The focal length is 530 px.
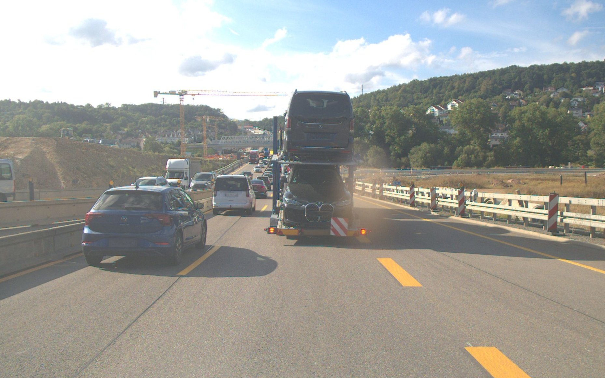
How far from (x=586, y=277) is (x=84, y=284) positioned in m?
8.29

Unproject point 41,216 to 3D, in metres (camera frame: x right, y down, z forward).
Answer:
(-8.83, 0.87, 17.93)

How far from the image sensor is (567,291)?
7675 mm

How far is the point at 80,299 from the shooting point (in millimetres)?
7029

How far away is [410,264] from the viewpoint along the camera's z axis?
10.1 metres

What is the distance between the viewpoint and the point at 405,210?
94.4ft

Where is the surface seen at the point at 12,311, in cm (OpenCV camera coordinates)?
(-347, 140, 634)

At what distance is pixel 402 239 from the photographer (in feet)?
48.0

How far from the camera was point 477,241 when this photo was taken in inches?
556

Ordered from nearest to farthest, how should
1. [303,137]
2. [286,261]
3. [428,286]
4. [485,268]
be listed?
1. [428,286]
2. [485,268]
3. [286,261]
4. [303,137]

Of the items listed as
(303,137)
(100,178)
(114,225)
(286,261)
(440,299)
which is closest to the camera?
(440,299)

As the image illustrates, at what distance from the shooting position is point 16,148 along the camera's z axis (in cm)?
4805

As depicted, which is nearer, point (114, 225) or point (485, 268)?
point (114, 225)

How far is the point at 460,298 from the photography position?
279 inches

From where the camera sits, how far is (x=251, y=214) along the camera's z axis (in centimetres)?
2441

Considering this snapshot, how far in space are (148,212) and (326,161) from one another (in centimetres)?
614

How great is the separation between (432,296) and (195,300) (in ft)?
10.4

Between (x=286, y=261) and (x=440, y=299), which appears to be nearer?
(x=440, y=299)

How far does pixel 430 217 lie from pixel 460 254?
1246 cm

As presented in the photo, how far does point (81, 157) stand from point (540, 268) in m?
52.7

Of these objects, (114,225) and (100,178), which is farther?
(100,178)

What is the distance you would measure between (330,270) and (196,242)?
11.6 ft

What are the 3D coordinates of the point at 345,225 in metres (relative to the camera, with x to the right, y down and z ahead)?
(1.04, 0.86, 12.89)
